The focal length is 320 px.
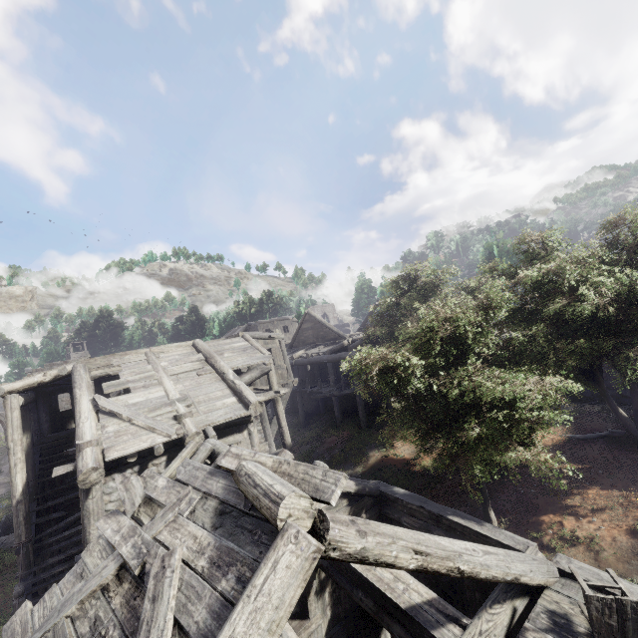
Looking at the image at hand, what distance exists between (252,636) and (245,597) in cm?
27

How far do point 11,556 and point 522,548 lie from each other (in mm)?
27876

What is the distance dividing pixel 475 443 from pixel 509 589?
3156 mm

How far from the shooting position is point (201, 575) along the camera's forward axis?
3.72 metres

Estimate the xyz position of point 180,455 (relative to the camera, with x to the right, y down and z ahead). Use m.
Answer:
(-2.82, 2.78, 6.52)

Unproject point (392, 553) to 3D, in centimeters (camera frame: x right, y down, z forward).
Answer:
(83, 266, 361)

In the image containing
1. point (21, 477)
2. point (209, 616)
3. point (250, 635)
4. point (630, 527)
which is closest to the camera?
point (250, 635)

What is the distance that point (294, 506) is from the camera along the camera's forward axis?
3359 mm

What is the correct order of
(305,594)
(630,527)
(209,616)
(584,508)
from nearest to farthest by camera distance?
(209,616)
(305,594)
(630,527)
(584,508)

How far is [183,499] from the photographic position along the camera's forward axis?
199 inches

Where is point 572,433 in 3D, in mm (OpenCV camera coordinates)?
(10743, 4833, 13508)

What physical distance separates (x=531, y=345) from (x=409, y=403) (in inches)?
160

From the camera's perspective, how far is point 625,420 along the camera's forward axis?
432 inches

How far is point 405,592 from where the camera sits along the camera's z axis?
568 centimetres

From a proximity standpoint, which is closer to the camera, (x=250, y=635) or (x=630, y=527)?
(x=250, y=635)

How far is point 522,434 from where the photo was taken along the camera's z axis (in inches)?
298

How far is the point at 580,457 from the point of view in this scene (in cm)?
1203

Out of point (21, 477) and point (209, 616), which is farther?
point (21, 477)

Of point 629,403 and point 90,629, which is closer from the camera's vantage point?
point 90,629

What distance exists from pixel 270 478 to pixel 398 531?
167 cm

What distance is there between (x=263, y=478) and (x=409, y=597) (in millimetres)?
3985

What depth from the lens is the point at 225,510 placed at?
4402mm

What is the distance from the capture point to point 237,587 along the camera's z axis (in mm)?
3330
